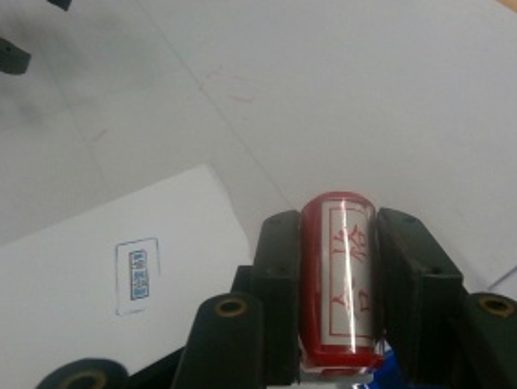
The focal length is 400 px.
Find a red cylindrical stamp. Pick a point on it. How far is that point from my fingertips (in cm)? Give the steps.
Where the fingertips would meet: pixel (334, 244), depth ≈ 11.2 cm
Red cylindrical stamp: pixel (339, 340), depth ≈ 8.3 cm
Ahead = object depth − fingertip depth = 8.3 − 11.2 = -2.9 cm
Right of the fingertips ≈ -0.1 cm
Down from the fingertips ≈ 1.8 cm
Distance = √(ahead² + right² + down²) = √((-2.9)² + (-0.1)² + 1.8²) = 3.4 cm
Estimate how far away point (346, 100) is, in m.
0.303
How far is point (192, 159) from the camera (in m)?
0.267
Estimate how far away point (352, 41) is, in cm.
34.5
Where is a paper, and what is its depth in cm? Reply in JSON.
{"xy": [91, 290], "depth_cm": 21.4}
